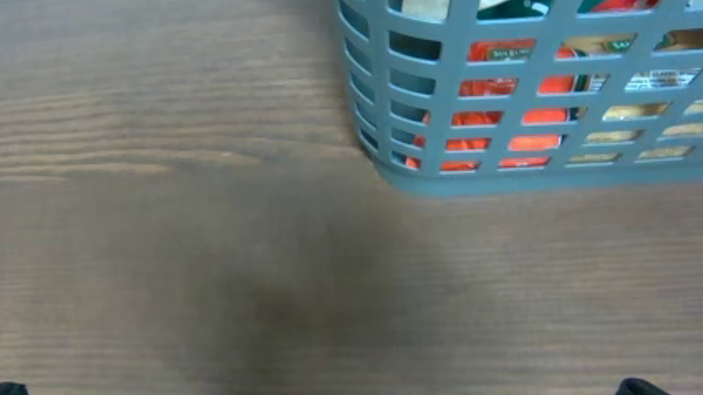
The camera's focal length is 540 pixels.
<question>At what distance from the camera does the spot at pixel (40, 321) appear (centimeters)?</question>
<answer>Approx. 30.4 centimeters</answer>
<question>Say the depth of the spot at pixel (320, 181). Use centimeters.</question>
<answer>Approx. 35.6 centimeters</answer>
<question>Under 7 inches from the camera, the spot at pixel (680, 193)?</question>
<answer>No</answer>
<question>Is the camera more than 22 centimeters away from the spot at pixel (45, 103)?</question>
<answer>Yes</answer>
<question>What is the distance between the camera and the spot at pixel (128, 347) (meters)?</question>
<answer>Approx. 0.297 meters</answer>
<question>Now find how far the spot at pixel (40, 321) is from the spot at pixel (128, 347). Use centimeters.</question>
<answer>Approx. 6.1 centimeters</answer>
